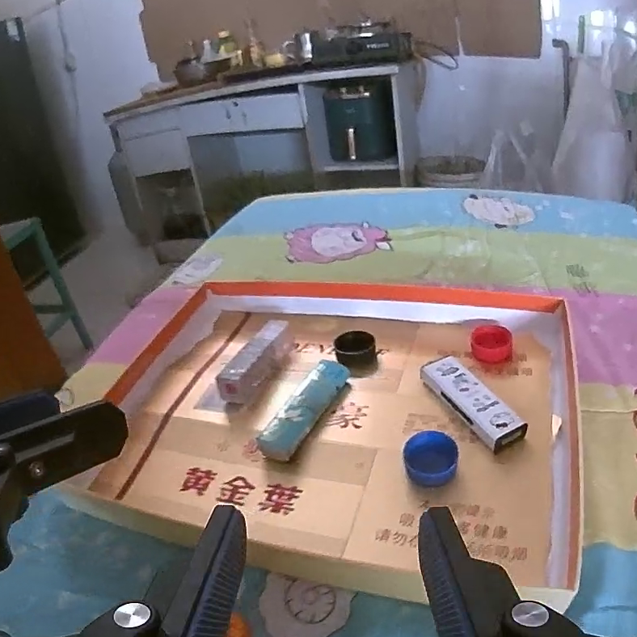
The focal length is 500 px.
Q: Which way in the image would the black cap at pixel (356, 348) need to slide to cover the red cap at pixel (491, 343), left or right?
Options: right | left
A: right
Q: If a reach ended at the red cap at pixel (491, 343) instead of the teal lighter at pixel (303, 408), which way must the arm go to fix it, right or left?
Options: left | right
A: left
